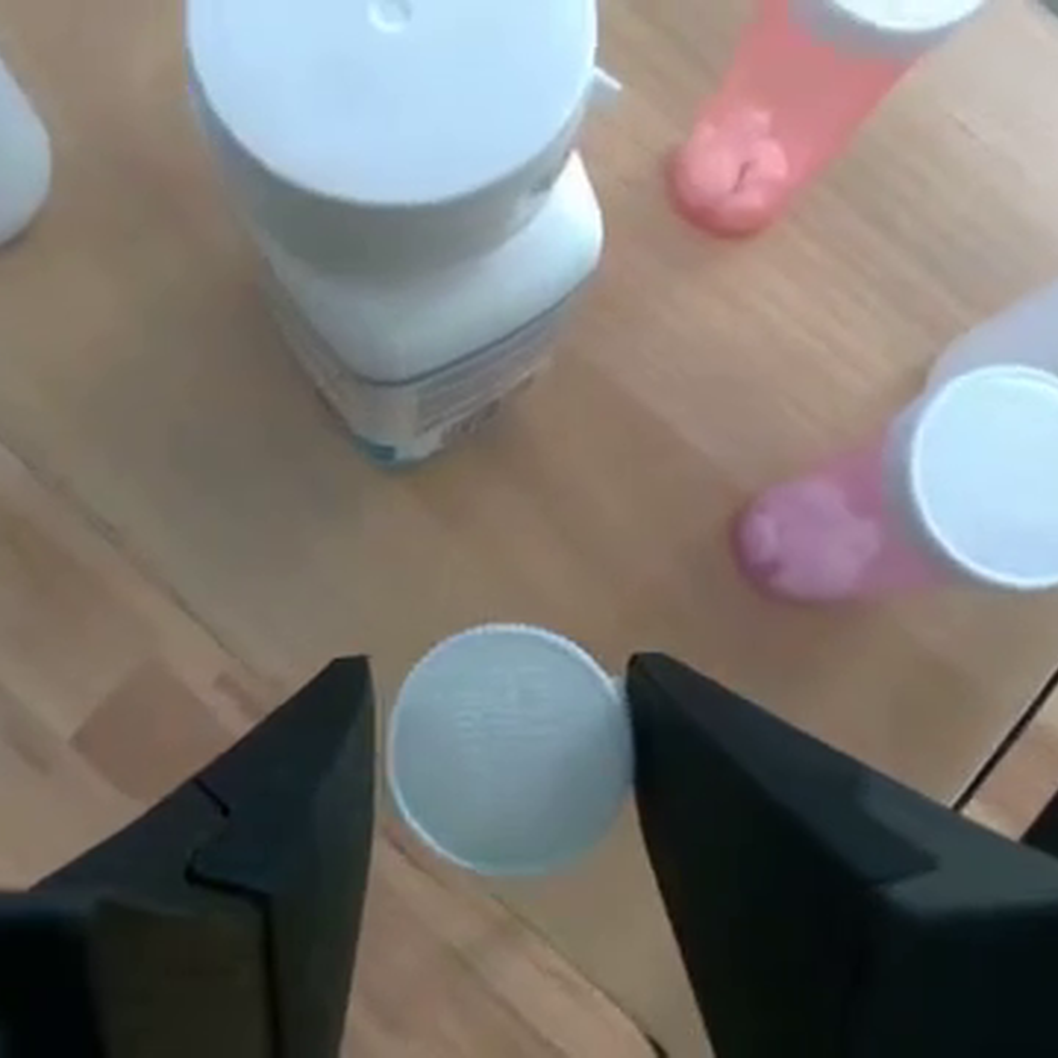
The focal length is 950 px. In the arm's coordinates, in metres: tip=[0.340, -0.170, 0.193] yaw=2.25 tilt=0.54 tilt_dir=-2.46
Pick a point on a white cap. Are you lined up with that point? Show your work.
White cap: at (495, 747)
Going straight down, the gripper lands at: (517, 692)
Gap right in the picture ≈ -0.003 m
Gap up in the picture ≈ -0.005 m
Picture right, in the arm's axes = (cos(yaw), sin(yaw)) = (cos(2.25), sin(2.25)) = (-0.628, 0.778)
Picture up, in the arm's axes = (-sin(yaw), cos(yaw)) = (-0.778, -0.628)
Move = gap right * picture right + gap up * picture up = -0.003 * (-0.628, 0.778) + (-0.005) * (-0.778, -0.628) = (0.006, 0.001) m
Goal = tip + move = (0.340, -0.170) + (0.006, 0.001) = (0.346, -0.169) m
Distance to move = sqrt(0.006^2 + 0.001^2) = 0.006 m
Lined up (within 0.02 m)? 0.006 < 0.02, so yes
